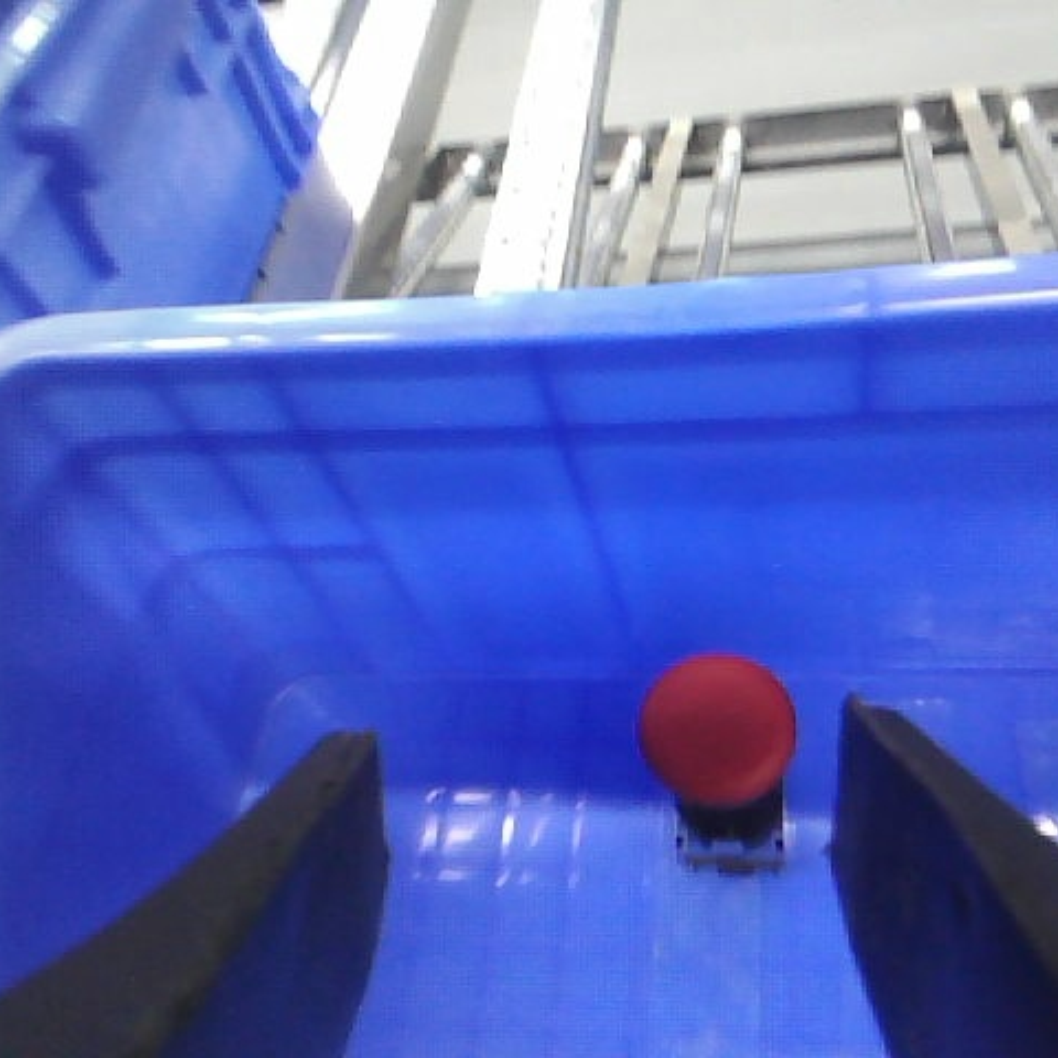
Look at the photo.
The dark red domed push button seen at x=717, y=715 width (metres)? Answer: To grasp the dark red domed push button seen at x=717, y=715, the gripper must open about 0.037m.
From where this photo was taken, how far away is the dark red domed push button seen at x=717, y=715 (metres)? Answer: Along the camera's viewing axis, the dark red domed push button seen at x=717, y=715 is 0.262m out.
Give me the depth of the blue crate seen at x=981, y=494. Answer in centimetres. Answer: The blue crate seen at x=981, y=494 is at a depth of 25.8cm.
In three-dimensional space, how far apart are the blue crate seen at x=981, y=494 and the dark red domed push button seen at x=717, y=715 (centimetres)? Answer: The straight-line distance between the blue crate seen at x=981, y=494 and the dark red domed push button seen at x=717, y=715 is 8.2cm.
